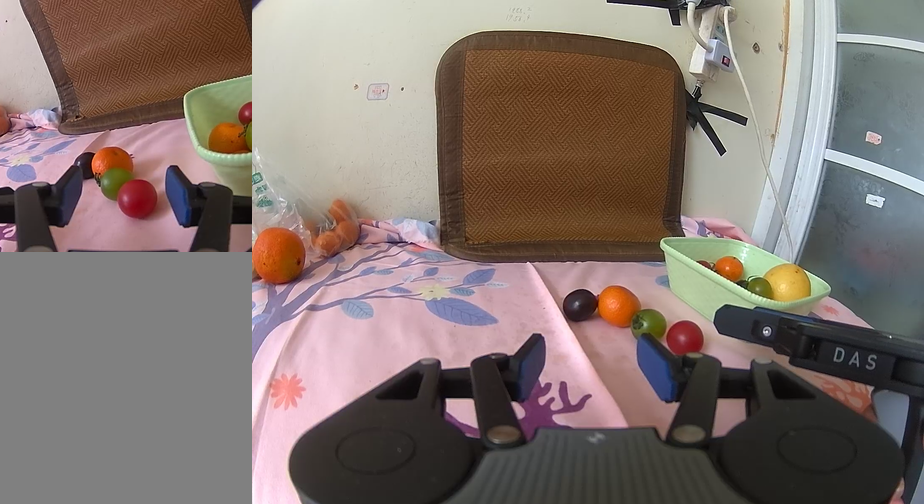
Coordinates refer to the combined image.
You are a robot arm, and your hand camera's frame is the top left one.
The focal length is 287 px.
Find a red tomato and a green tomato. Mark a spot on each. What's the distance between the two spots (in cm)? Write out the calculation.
Red tomato: at (137, 198), depth ≈ 19.9 cm
Green tomato: at (115, 182), depth ≈ 22.6 cm
Difference across the image ≈ 1.7 cm
Depth difference = 22.6 − 19.9 = 2.7 cm
Straight-line distance = √(difference across the image² + depth difference²) = √(1.7² + 2.7²) = 3.2 cm
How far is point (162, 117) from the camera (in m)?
0.41
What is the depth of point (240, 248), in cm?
13.3
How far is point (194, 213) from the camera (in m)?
0.09
